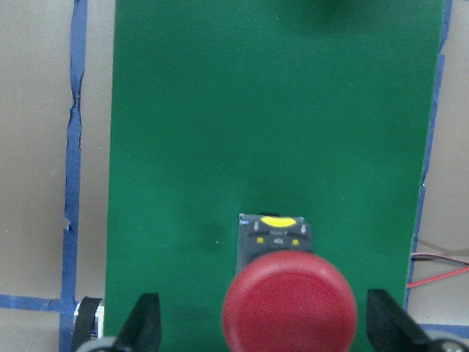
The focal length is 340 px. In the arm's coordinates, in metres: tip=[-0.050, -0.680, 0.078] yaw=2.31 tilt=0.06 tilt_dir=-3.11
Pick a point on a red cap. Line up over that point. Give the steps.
Red cap: pixel (289, 302)
Going straight down, the gripper lands at: (261, 298)
Gap right in the image ≈ 0.009 m
Gap up in the image ≈ 0.009 m
Image right, in the arm's axes = (cos(yaw), sin(yaw)) = (cos(2.31), sin(2.31)) = (-0.674, 0.739)
Image up, in the arm's axes = (-sin(yaw), cos(yaw)) = (-0.739, -0.674)
Move = gap right × image right + gap up × image up = 0.009 × (-0.674, 0.739) + 0.009 × (-0.739, -0.674) = (-0.013, 0.001) m
New position = tip + move = (-0.050, -0.680) + (-0.013, 0.001) = (-0.063, -0.679) m
Distance to move = √((-0.013)² + 0.001²) = 0.013 m
Lined up before moving (within 0.02 m)? 0.013 < 0.02, so yes
